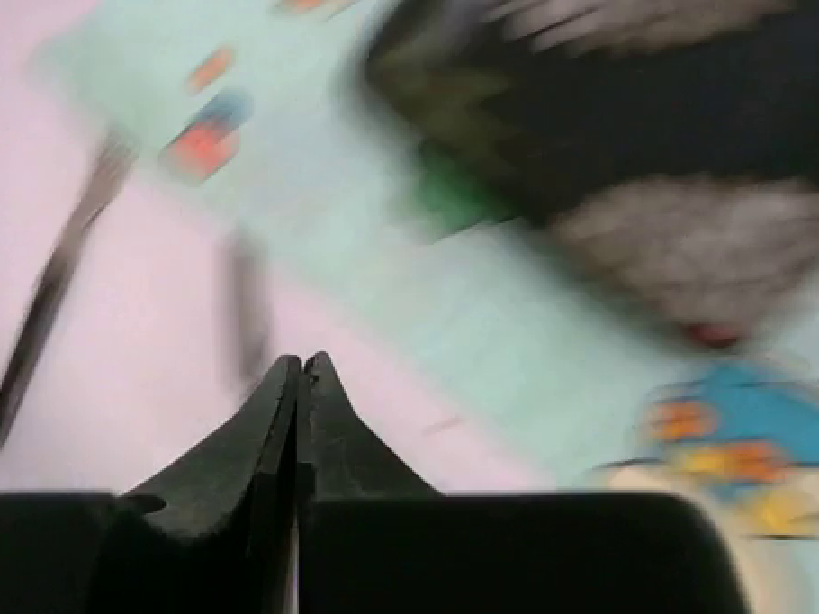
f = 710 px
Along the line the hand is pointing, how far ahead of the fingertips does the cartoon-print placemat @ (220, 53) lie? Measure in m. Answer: 0.243
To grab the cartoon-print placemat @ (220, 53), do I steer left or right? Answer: left
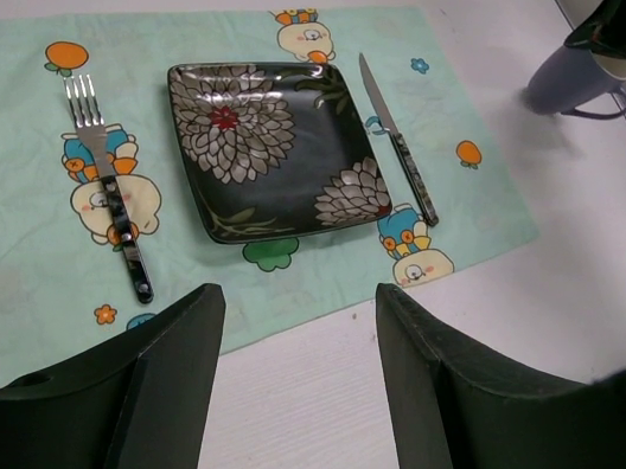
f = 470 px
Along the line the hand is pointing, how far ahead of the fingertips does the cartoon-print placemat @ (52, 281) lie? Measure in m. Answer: 0.121
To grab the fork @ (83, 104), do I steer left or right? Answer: left
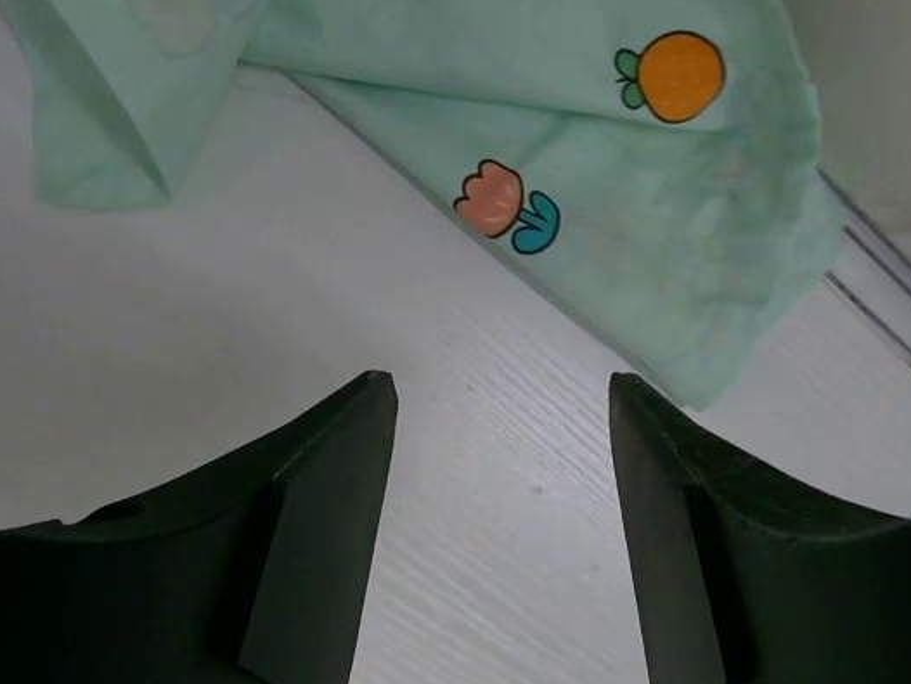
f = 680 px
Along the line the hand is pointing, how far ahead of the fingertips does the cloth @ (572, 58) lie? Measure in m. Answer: 0.130
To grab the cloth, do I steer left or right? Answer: right
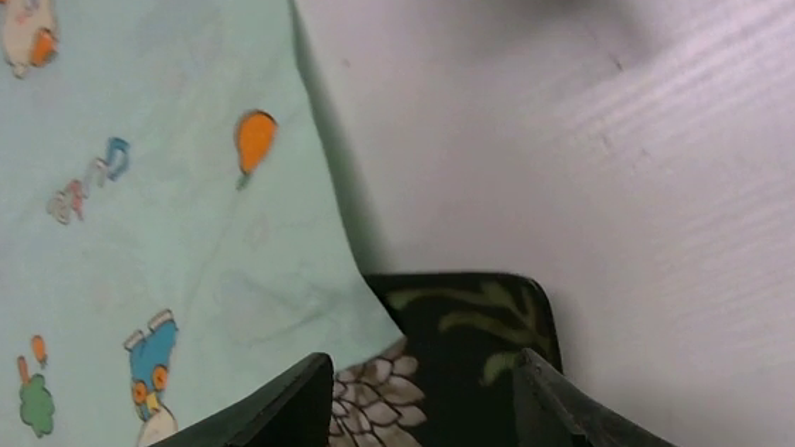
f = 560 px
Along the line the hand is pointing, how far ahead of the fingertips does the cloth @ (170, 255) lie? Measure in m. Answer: 0.140
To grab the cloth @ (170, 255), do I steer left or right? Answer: left
